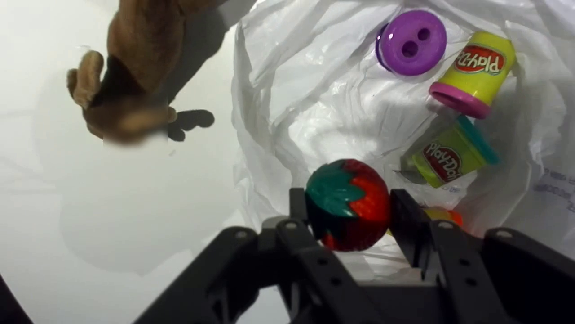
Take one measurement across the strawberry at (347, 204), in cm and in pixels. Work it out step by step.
Physical span: about 4.5 cm
Edges: (344, 158), (351, 251)
Span in the image = sqrt((351 - 344)^2 + (251 - 158)^2) = 93 px
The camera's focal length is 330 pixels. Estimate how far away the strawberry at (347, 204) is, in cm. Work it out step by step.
Distance = focal length * physical span / span in the image = 330 * 4.5 / 93 = 16.0 cm
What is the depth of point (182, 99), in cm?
33.7
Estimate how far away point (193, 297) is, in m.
0.088
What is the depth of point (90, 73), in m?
0.243
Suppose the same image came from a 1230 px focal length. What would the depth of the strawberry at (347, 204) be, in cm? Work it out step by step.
Distance = focal length * physical span / span in the image = 1230 * 4.5 / 93 = 59.5 cm
